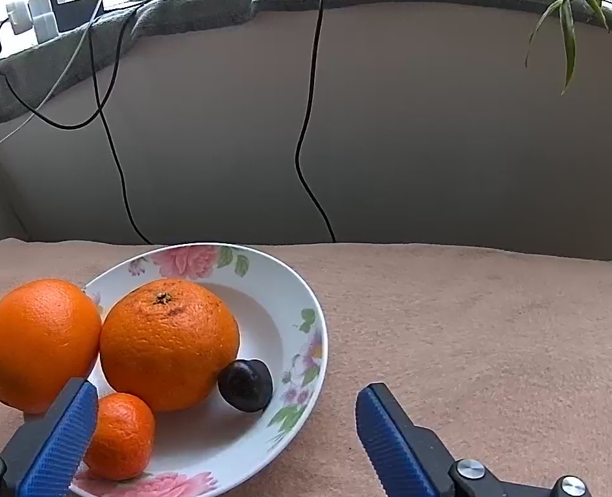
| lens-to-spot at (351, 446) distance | 18 centimetres |
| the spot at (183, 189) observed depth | 45 centimetres |
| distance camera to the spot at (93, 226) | 51 centimetres |
